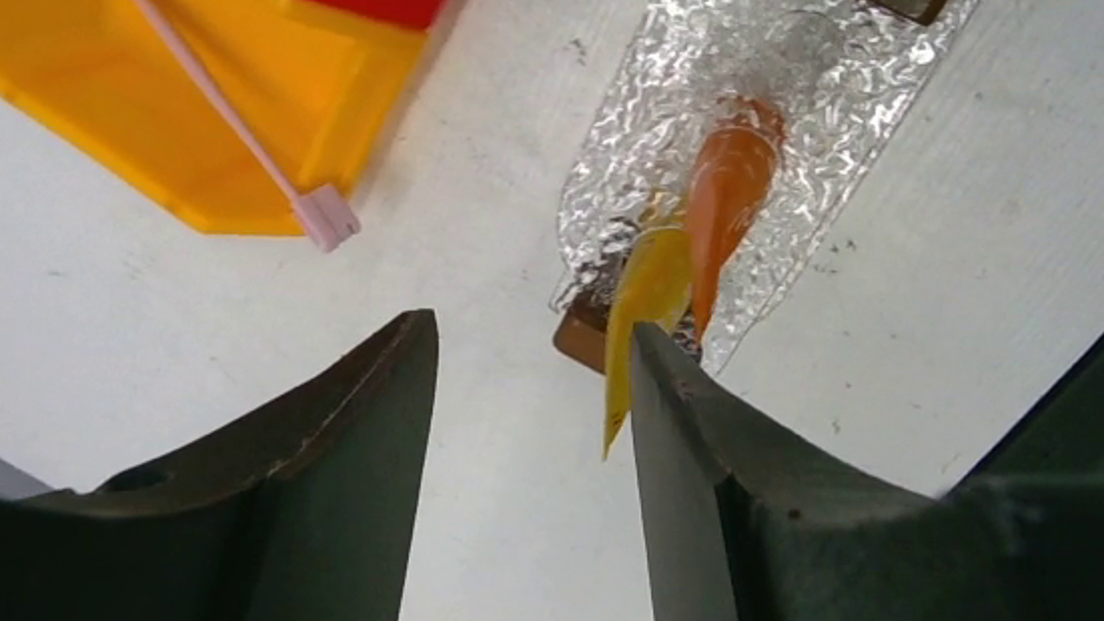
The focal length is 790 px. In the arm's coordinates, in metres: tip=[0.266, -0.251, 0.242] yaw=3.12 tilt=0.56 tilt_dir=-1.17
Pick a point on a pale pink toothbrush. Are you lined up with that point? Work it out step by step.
Pale pink toothbrush: at (325, 215)
Going straight down, the gripper lands at: (678, 101)
Offset right in the image ≈ -0.152 m
Offset up in the image ≈ -0.052 m
Image right, in the arm's axes = (cos(yaw), sin(yaw)) = (cos(3.12), sin(3.12)) = (-1.000, 0.022)
Image up, in the arm's axes = (-sin(yaw), cos(yaw)) = (-0.022, -1.000)
Move = offset right · image right + offset up · image up = -0.152 · (-1.000, 0.022) + (-0.052) · (-0.022, -1.000) = (0.153, 0.049) m
New position = tip + move = (0.266, -0.251) + (0.153, 0.049) = (0.419, -0.202) m
Distance to move = √(0.153² + 0.049²) = 0.161 m
Lined up (within 0.02 m)? 0.161 ≥ 0.02, so no
